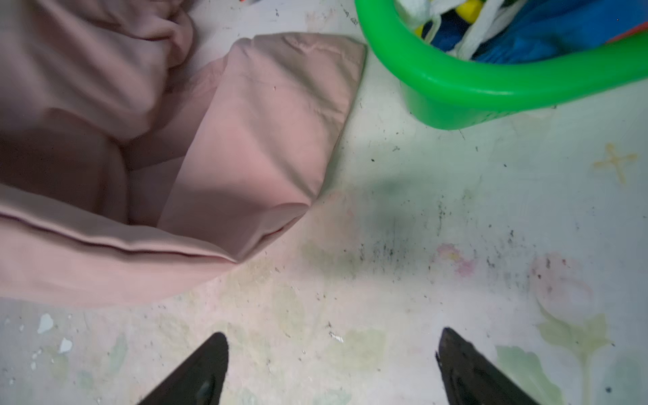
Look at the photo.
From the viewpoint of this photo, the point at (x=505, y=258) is 6.3 inches away.
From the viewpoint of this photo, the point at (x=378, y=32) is 4.0 inches away.
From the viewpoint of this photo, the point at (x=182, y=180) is 7.1 inches away.
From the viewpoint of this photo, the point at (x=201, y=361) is 3.0 inches away.
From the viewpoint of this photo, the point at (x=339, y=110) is 7.5 inches away.
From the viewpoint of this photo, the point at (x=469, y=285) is 6.3 inches away.
